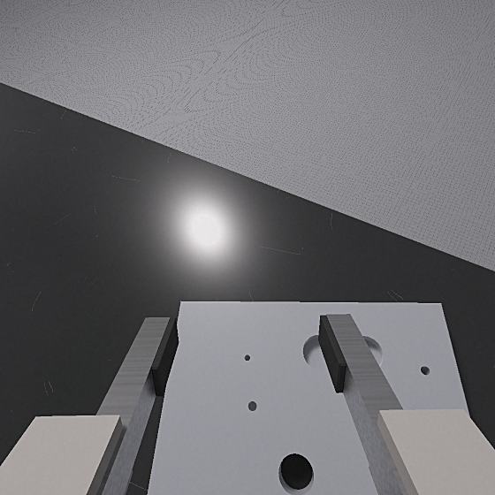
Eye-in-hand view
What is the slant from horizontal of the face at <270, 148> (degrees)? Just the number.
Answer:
0
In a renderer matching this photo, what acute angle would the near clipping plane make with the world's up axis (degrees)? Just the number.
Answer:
59
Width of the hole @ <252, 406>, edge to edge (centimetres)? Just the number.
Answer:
0.6
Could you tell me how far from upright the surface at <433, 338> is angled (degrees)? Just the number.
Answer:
90
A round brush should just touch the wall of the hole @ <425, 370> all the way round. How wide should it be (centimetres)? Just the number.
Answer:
0.6
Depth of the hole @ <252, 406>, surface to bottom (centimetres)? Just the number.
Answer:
0.6
